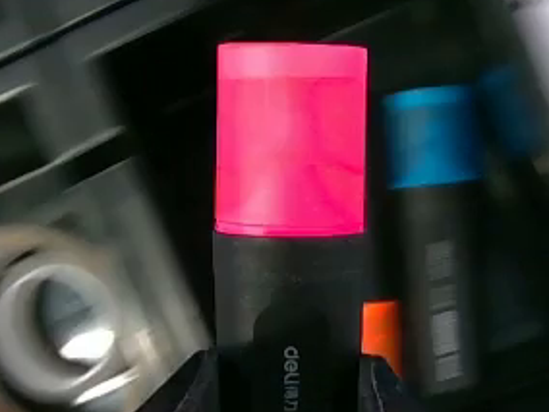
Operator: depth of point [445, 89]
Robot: 10.4 inches
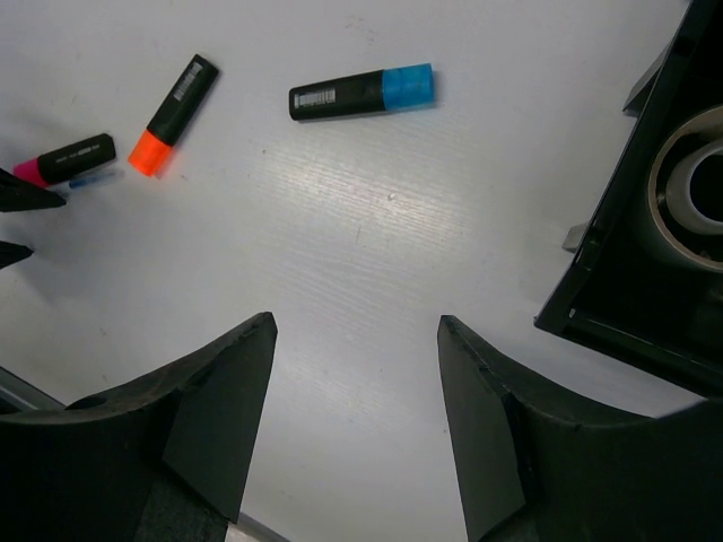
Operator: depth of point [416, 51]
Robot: 12.0 inches
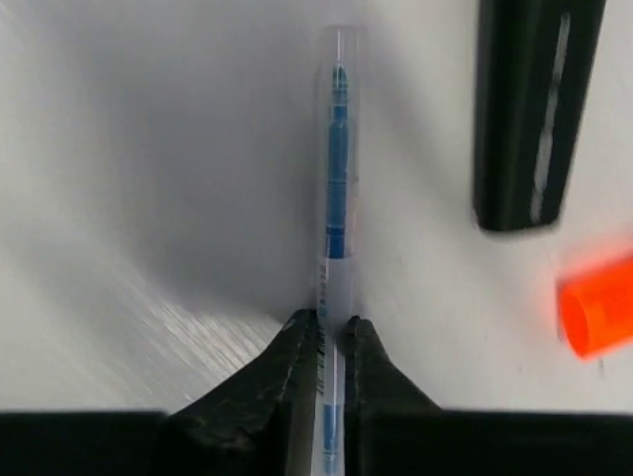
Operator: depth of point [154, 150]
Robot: 4.7 inches
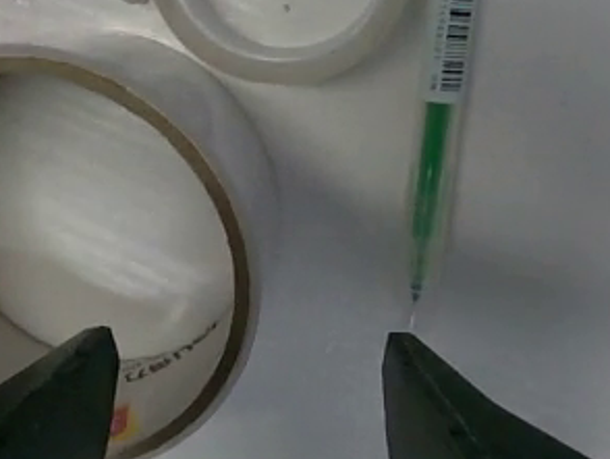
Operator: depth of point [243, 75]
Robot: 6.9 inches
